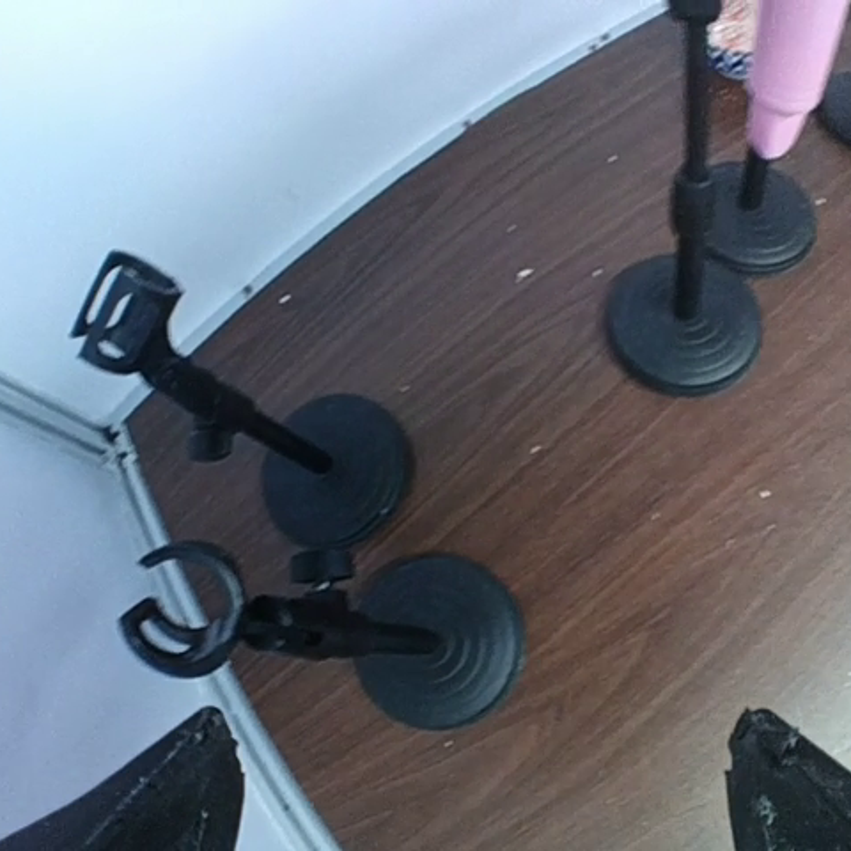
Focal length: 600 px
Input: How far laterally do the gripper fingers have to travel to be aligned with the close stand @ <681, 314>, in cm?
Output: Right 12.8 cm
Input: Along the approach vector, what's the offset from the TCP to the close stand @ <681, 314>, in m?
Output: 0.311 m
